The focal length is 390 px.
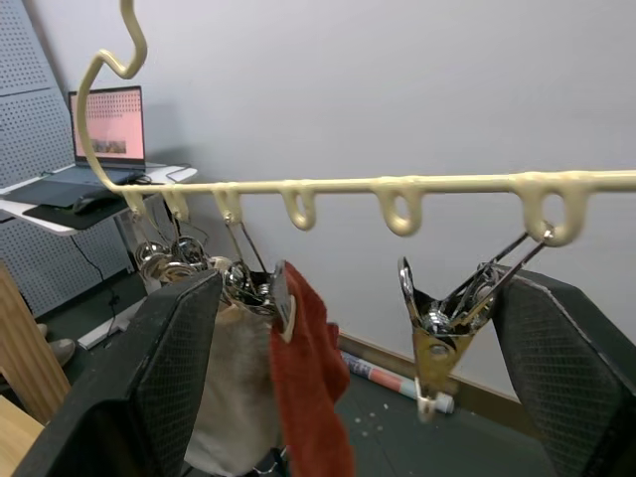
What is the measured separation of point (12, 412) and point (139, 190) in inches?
14.71

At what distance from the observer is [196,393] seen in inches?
3.28

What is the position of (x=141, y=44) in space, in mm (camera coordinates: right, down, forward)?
(-59, -64, 127)

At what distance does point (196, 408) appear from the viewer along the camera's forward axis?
0.271ft

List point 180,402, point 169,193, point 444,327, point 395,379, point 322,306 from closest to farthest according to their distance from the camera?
point 180,402 < point 444,327 < point 169,193 < point 322,306 < point 395,379

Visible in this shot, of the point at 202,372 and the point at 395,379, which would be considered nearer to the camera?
the point at 202,372

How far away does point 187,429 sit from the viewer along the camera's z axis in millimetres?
77

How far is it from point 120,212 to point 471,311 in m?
0.95

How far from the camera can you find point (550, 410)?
0.07 meters

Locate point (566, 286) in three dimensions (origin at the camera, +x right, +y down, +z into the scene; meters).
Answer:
(0.051, 0.011, 0.078)

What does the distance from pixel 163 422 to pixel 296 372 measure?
123 mm

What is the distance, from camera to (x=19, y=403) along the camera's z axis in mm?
421

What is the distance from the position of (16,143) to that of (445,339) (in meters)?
1.69

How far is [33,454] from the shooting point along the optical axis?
0.05m

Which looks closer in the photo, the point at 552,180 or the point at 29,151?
the point at 552,180

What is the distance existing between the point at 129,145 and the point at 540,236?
1.21 metres

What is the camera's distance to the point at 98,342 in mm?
1334

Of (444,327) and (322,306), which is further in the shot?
(322,306)

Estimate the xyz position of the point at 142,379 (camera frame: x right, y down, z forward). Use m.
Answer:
(-0.028, 0.023, 0.060)

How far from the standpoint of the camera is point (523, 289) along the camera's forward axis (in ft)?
0.28

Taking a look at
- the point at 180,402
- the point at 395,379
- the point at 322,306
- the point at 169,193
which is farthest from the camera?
the point at 395,379

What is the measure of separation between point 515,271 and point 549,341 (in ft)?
0.06

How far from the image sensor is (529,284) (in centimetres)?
8.2
